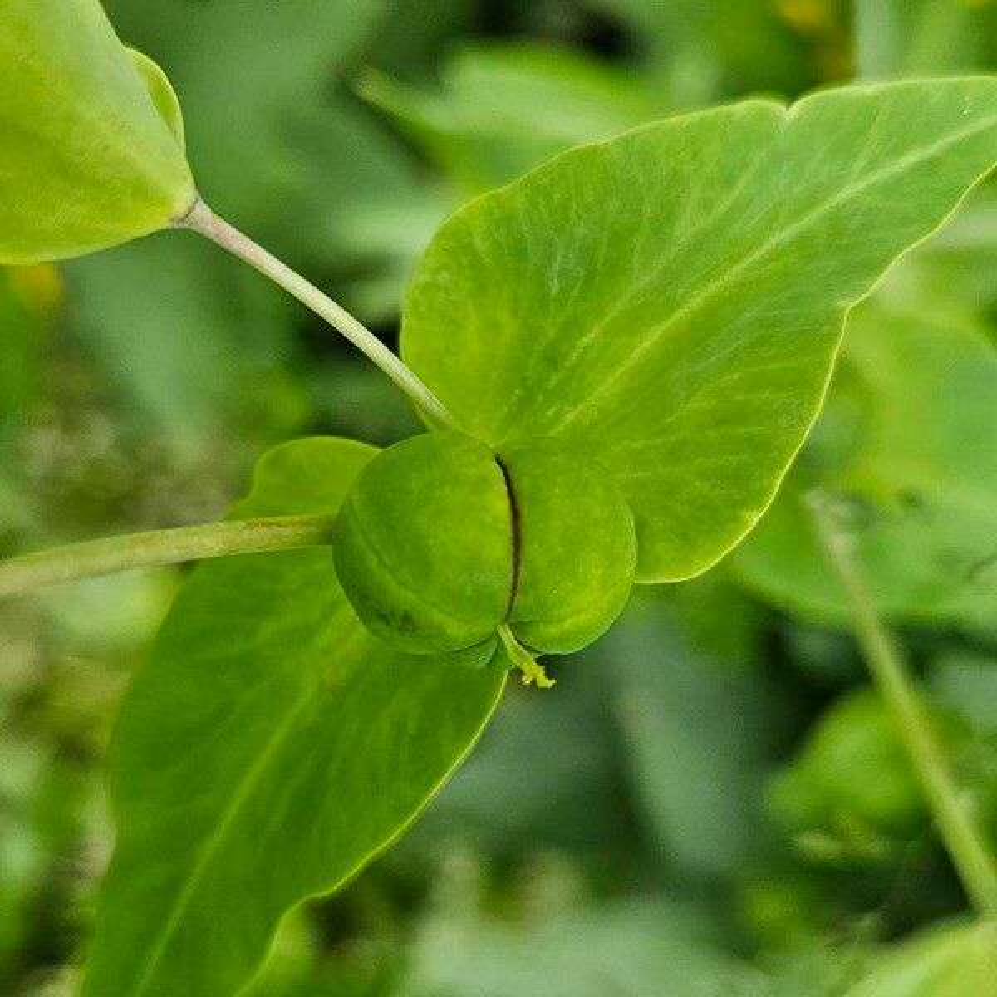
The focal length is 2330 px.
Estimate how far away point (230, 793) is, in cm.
11.9
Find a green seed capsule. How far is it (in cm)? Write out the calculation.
Pixel: (482, 545)
Endpoints: (333, 539), (635, 555)
Span in the image = √((635 − 333)² + (555 − 539)²) = 302 px
Real span ≈ 1.3 cm
Depth = focal length × real span / span in the image = 2330 × 1.3 / 302 = 10.0 cm
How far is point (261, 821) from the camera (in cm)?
11.8
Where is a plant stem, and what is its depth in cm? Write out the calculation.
Pixel: (321, 308)
Endpoints: (191, 208), (454, 424)
Span in the image = √((454 − 191)² + (424 − 208)²) = 340 px
Real span ≈ 1.5 cm
Depth = focal length × real span / span in the image = 2330 × 1.5 / 340 = 10.3 cm
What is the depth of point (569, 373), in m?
0.113
